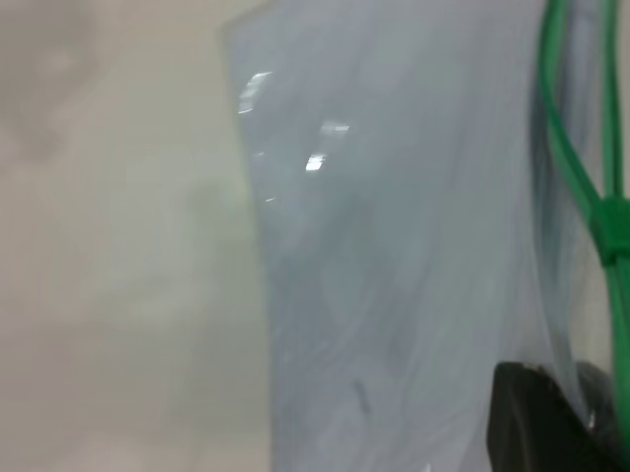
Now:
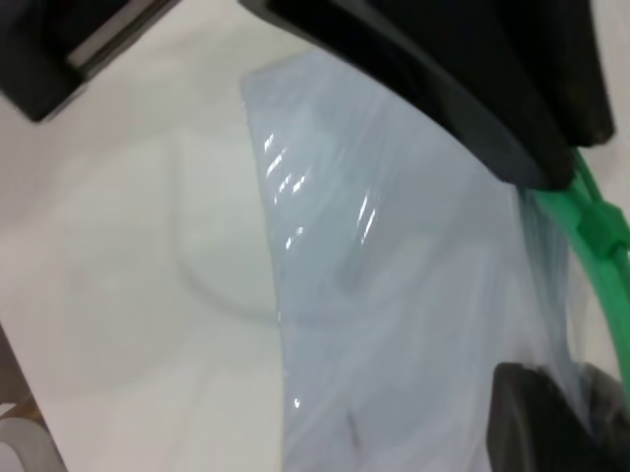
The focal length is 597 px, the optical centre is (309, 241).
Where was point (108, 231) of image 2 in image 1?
[41, 277]
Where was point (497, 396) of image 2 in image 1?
on the gripper
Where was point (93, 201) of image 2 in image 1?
[22, 247]
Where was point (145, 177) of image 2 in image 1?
[73, 215]
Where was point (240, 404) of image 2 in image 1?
[193, 445]
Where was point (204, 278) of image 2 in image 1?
[143, 314]
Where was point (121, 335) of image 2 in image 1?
[63, 387]
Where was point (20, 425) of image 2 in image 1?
out of view
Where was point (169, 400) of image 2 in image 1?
[119, 451]
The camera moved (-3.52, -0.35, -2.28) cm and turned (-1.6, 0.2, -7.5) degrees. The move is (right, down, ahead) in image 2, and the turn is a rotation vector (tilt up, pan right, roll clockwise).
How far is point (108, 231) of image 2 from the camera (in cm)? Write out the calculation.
In image 1: (41, 277)
Lens distortion: small
Corrected for the turn = (41, 277) rotated by (1.6, -0.2, 7.5) degrees = (37, 225)
Parallax in x = 37 - 108 = -71 px
Pixels from centre = 37 - 309 = -272 px
Depth = (focal length * move right - pixels from centre * move ahead) / parallax = (597 * (-3.52) - (-272) * (-2.28)) / (-71) = (-2101.44 - 620.16) / (-71) = -2721.6 / (-71) = 38.3 cm
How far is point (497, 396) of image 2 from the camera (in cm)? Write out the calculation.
In image 1: it moves with the camera, so can't triangulate
Depth: about 11.8 cm
